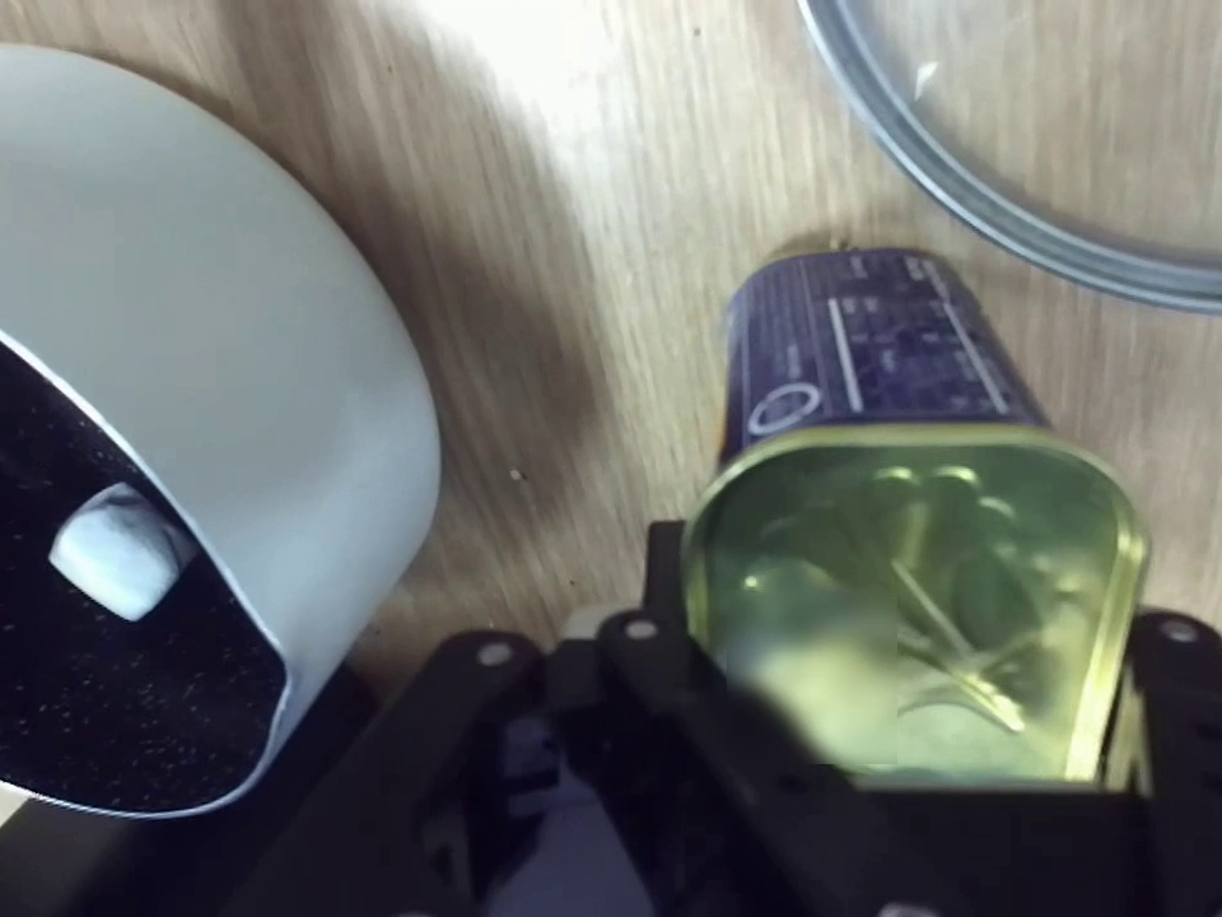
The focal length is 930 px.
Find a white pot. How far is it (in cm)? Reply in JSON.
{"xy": [144, 278], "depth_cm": 16.1}
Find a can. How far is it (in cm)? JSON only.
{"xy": [914, 657], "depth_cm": 13.5}
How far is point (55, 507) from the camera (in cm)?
28.1
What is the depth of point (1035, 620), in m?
0.130
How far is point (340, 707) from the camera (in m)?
0.297
